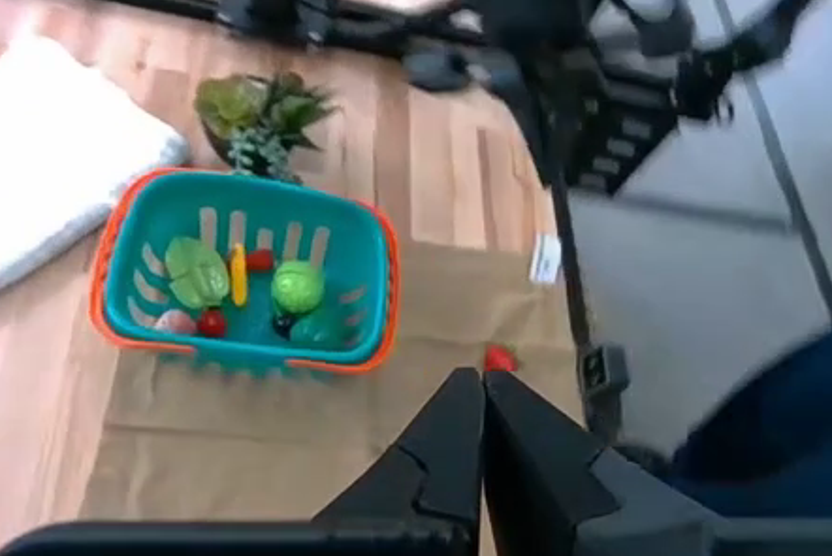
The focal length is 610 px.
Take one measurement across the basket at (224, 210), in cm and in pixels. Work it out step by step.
Physical span ≈ 24.3 cm
Edges: (99, 246), (397, 302)
Span in pixels = √((397 − 99)² + (302 − 246)²) = 303 px
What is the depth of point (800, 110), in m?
2.582
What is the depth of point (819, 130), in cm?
255.8
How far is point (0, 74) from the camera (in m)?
0.588
